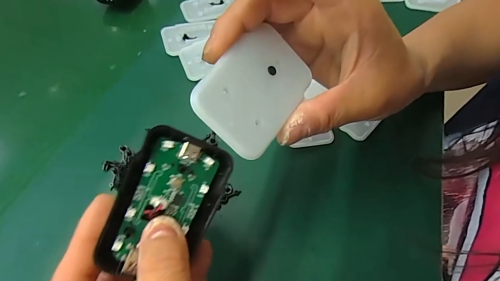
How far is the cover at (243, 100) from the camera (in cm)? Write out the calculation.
Opposite edges: (293, 50), (214, 132)
Actual size ≈ 5.4 cm
Size in the image = sqrt((293 - 214)^2 + (132 - 50)^2) = 114 px
Focal length ≈ 300 px
Distance from the camera = focal length * actual size / size in the image = 300 * 5.4 / 114 = 14.2 cm
